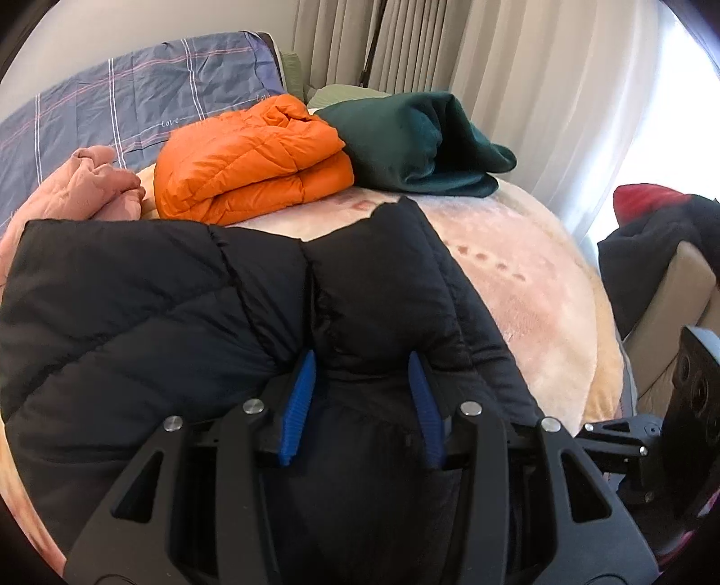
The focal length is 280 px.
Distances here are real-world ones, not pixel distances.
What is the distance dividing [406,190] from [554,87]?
2.810 ft

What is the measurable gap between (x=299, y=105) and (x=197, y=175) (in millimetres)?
170

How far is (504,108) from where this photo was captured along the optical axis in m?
0.75

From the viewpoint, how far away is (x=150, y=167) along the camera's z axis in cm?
43.6

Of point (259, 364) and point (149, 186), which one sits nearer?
point (259, 364)

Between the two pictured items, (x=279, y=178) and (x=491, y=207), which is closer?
(x=279, y=178)

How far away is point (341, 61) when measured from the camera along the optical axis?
965 millimetres

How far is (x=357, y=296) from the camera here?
0.355 ft

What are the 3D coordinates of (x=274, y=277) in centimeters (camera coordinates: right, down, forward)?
(-3.7, -0.4, 11.5)

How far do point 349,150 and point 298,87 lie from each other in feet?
3.43

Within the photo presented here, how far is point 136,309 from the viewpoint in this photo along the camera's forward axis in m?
0.09

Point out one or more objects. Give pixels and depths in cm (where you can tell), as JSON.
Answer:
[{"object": "dark green folded garment", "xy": [413, 136], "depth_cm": 26.8}, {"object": "pale pink plush blanket", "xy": [531, 278], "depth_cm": 25.4}, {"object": "folded orange puffer jacket", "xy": [252, 158], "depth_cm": 23.5}, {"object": "crumpled pink garment", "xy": [91, 184]}, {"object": "black quilted jacket", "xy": [136, 306], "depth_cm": 8.9}]

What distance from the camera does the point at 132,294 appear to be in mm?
89

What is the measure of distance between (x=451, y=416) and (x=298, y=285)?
0.08m

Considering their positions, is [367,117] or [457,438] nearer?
[457,438]

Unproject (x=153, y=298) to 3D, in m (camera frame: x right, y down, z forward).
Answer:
(-0.088, 0.005, 0.094)

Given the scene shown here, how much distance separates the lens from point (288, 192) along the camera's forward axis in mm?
274

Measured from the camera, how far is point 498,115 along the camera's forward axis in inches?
30.71
